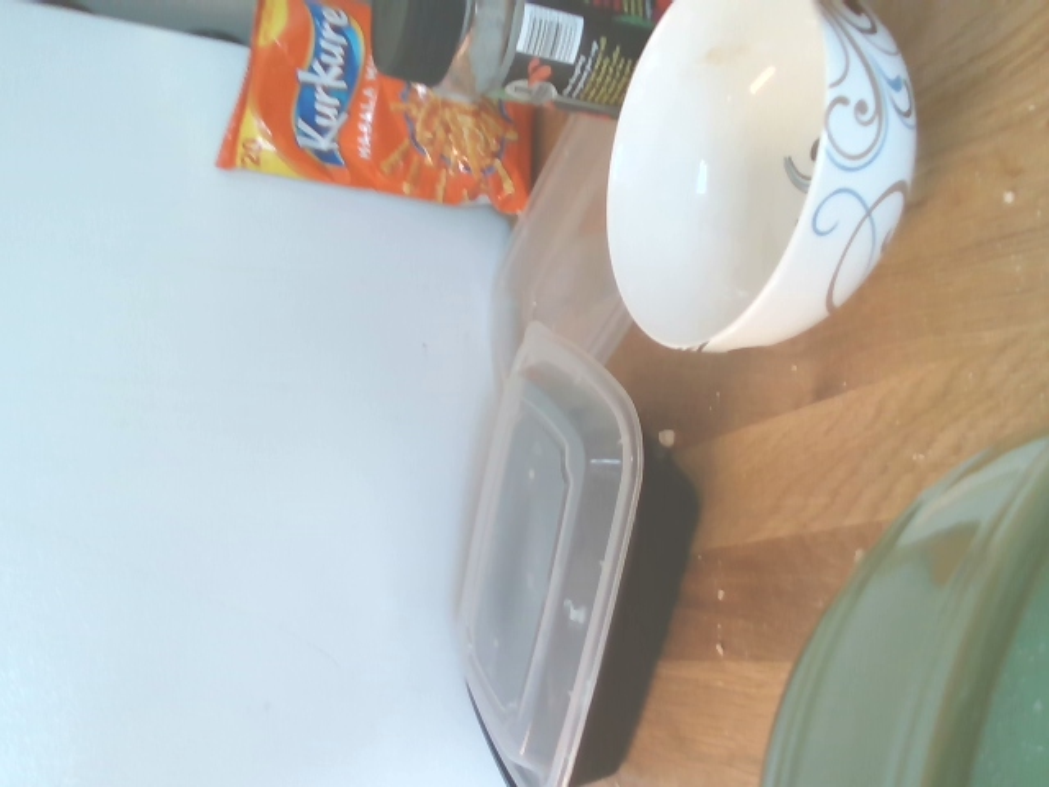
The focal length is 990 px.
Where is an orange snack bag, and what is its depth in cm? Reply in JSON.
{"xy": [318, 115], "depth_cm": 65.3}
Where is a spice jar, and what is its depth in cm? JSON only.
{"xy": [563, 53], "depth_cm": 42.5}
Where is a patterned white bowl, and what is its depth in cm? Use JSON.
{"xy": [762, 171], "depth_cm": 41.8}
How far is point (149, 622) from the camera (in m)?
0.558
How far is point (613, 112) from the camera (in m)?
0.460
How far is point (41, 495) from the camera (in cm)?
55.3
